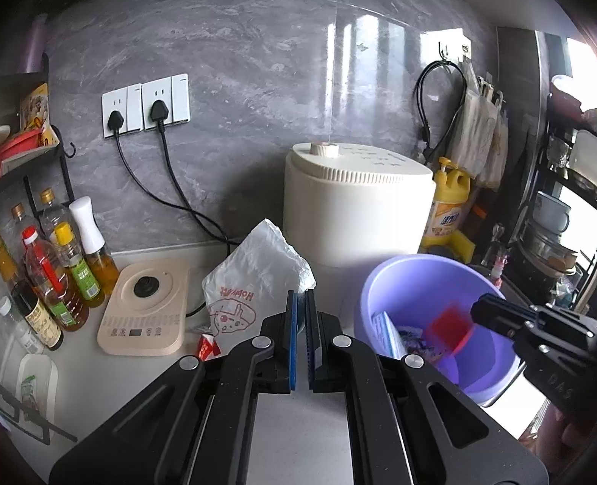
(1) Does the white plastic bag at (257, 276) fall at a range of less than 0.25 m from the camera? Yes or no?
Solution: yes
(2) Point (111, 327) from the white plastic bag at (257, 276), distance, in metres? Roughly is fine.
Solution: roughly 0.34 m
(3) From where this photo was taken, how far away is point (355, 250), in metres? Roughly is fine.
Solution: roughly 0.27 m
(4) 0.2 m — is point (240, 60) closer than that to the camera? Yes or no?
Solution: no
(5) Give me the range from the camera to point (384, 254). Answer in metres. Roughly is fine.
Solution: roughly 0.28 m
